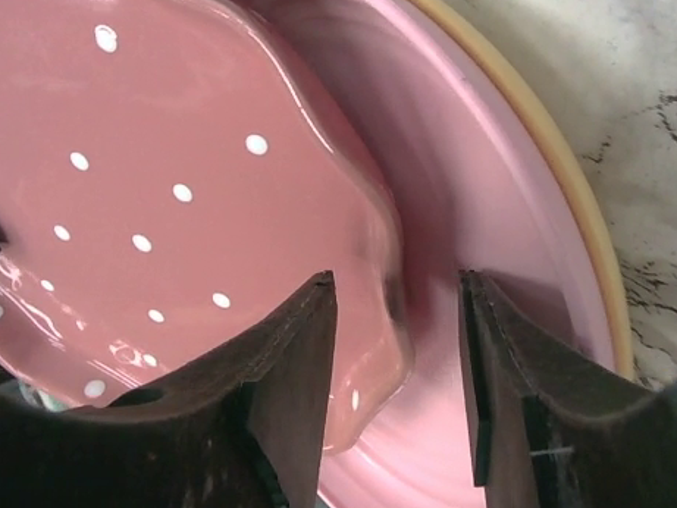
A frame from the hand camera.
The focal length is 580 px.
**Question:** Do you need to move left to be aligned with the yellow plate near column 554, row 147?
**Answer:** No.

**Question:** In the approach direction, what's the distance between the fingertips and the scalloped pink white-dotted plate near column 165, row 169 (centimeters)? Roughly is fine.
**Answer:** 3 centimeters.

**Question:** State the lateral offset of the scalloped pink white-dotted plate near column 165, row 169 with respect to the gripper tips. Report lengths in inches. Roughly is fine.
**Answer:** Left by 3 inches.

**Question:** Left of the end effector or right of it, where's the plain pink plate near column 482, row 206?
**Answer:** Right.

